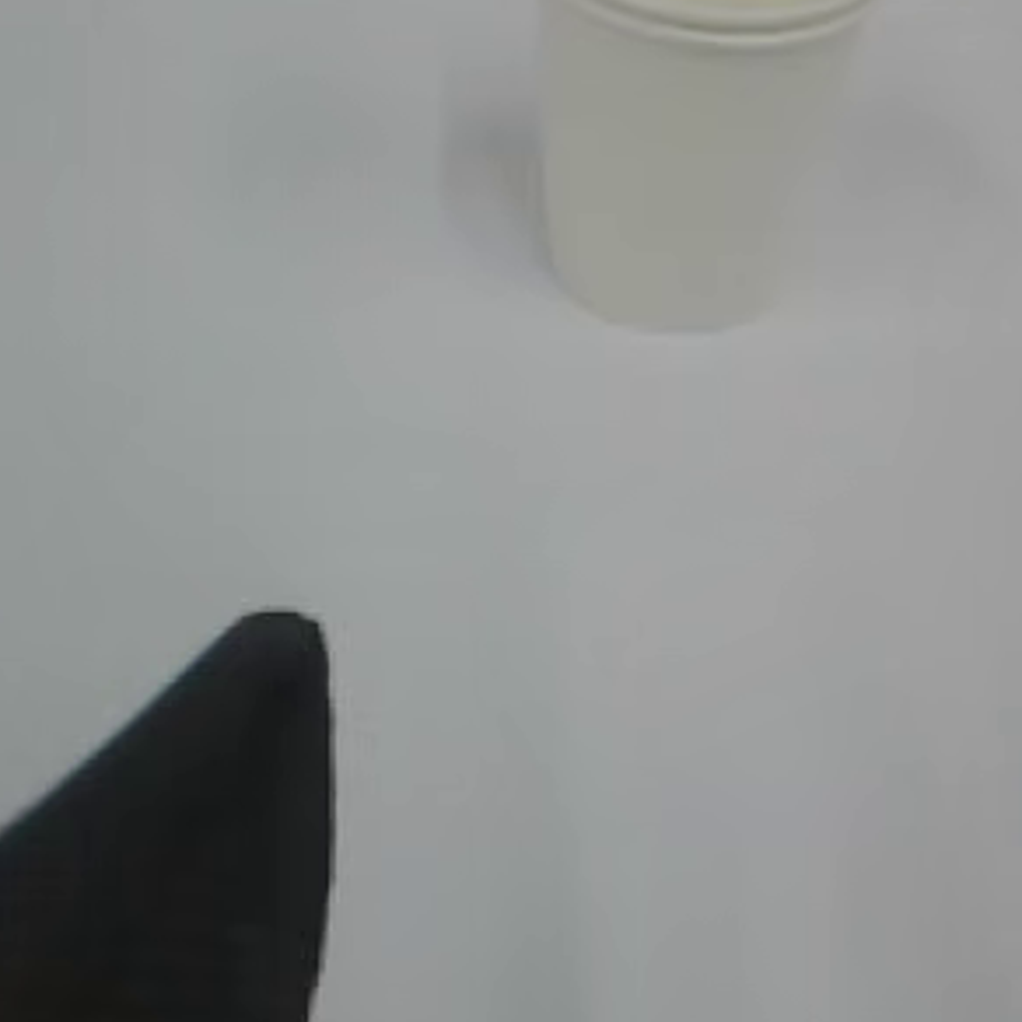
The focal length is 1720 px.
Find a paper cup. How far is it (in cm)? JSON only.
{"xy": [698, 82], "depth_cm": 31.7}
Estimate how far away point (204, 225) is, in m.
0.374
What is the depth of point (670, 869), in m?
0.266
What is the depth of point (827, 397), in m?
0.353
